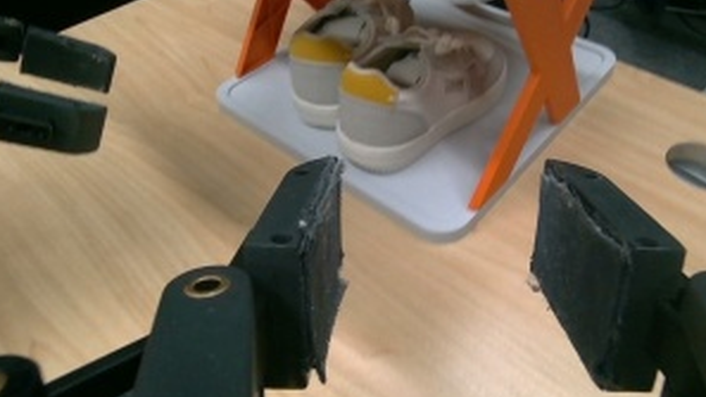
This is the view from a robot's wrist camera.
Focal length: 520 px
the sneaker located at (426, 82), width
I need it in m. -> 0.075 metres
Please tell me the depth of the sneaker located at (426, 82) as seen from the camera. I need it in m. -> 0.327 metres
